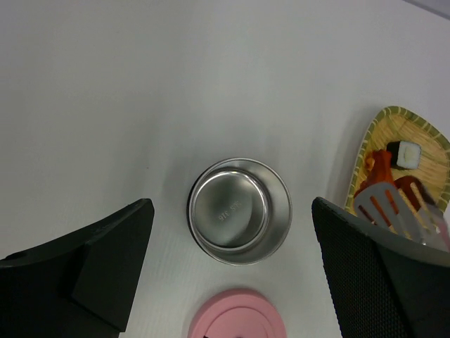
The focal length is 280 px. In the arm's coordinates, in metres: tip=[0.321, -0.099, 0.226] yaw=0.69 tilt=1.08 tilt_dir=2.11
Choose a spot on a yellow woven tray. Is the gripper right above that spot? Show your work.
Yellow woven tray: at (396, 123)
Spot straight below the gripper: (193, 213)
Error right in the picture ~ 0.312 m
Error up in the picture ~ 0.138 m
Picture right, in the arm's axes = (cos(yaw), sin(yaw)) = (cos(0.69), sin(0.69)) = (0.771, 0.637)
Picture up, in the arm's axes = (-sin(yaw), cos(yaw)) = (-0.637, 0.771)
Move = error right * picture right + error up * picture up = 0.312 * (0.771, 0.637) + 0.138 * (-0.637, 0.771) = (0.153, 0.305) m
Goal = tip + move = (0.321, -0.099) + (0.153, 0.305) = (0.474, 0.206) m
Length of the move = sqrt(0.153**2 + 0.305**2) = 0.341 m
Lined up (within 0.02 m)? 0.341 >= 0.02, so no
